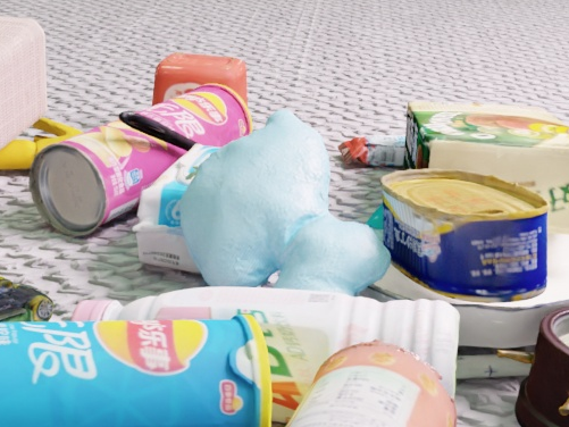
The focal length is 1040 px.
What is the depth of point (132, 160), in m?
0.78
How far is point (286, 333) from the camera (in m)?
0.50
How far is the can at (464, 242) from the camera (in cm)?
60.0
